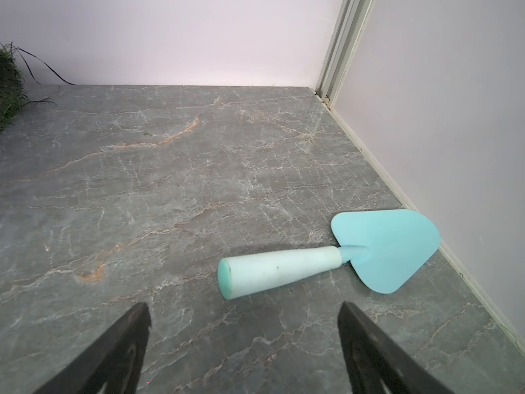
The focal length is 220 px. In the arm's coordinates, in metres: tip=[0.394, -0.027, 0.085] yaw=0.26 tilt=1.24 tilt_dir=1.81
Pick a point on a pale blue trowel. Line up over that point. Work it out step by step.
Pale blue trowel: at (388, 241)
Where the gripper would land: (236, 354)
Gap right in the picture ≈ 0.135 m
Gap up in the picture ≈ 0.081 m
Picture right, in the arm's axes = (cos(yaw), sin(yaw)) = (cos(0.26), sin(0.26)) = (0.966, 0.257)
Picture up, in the arm's axes = (-sin(yaw), cos(yaw)) = (-0.257, 0.966)
Move = gap right · picture right + gap up · picture up = 0.135 · (0.966, 0.257) + 0.081 · (-0.257, 0.966) = (0.110, 0.113) m
Goal = tip + move = (0.394, -0.027) + (0.110, 0.113) = (0.504, 0.086) m
Distance to move = √(0.110² + 0.113²) = 0.158 m
Lined up already (within 0.02 m)? 0.158 ≥ 0.02, so no
